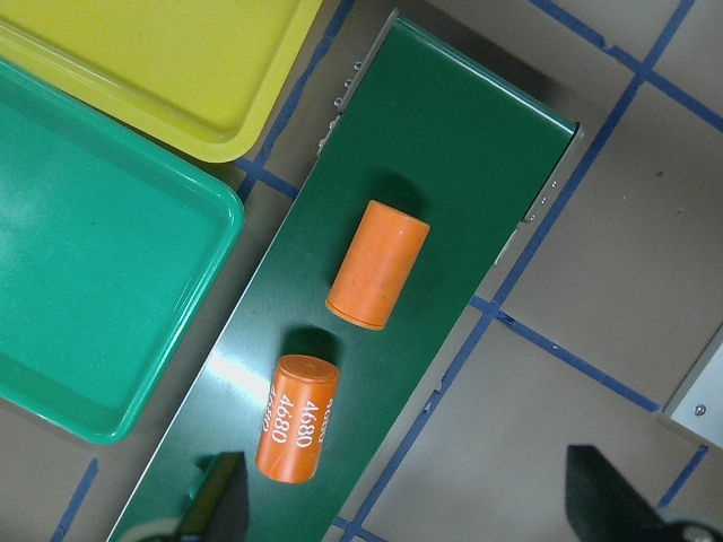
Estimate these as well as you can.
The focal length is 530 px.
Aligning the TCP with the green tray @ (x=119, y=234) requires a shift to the left.
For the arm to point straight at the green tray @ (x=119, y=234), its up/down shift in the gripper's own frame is 5.7 centimetres up.
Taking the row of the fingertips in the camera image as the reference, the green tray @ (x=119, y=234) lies above it.
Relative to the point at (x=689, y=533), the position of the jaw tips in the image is higher.
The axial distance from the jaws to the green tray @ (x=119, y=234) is 29.1 centimetres.
